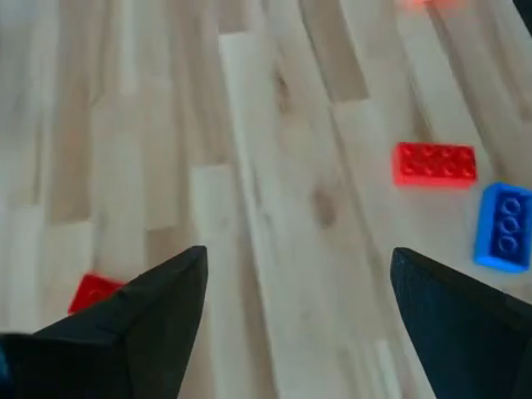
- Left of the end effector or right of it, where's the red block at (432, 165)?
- right
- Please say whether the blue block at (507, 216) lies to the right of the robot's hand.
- yes
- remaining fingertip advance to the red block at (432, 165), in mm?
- 189 mm
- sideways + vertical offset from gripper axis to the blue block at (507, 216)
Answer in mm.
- 174 mm to the right, 51 mm down
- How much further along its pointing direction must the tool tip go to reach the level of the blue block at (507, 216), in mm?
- 165 mm
